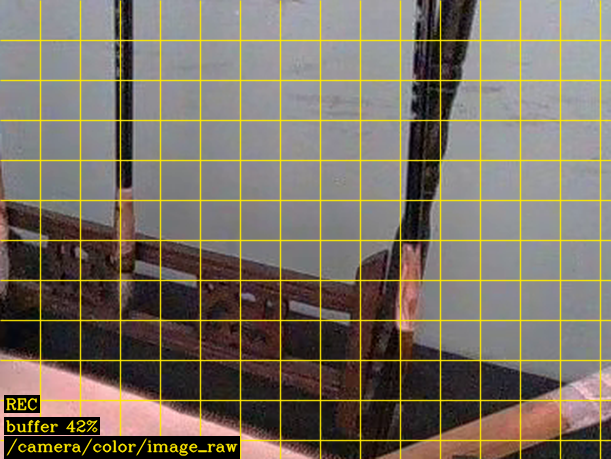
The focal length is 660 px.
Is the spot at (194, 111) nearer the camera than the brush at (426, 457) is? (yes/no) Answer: No.
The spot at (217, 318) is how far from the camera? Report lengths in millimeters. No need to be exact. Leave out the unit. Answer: 333
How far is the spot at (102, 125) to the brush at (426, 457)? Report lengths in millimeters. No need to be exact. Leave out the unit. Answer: 397
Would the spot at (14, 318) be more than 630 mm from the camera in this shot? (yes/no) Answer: No.
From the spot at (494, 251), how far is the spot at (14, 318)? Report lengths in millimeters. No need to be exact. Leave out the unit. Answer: 328
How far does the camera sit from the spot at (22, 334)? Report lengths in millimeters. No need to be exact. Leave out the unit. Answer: 427
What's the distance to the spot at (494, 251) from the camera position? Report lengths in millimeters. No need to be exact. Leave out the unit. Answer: 437
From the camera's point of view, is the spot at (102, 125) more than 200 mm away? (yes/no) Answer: Yes.
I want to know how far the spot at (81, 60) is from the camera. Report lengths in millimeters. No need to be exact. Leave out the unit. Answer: 507
